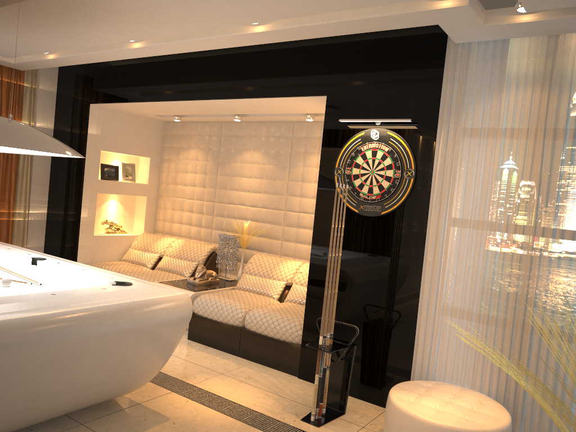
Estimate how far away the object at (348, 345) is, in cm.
349.7
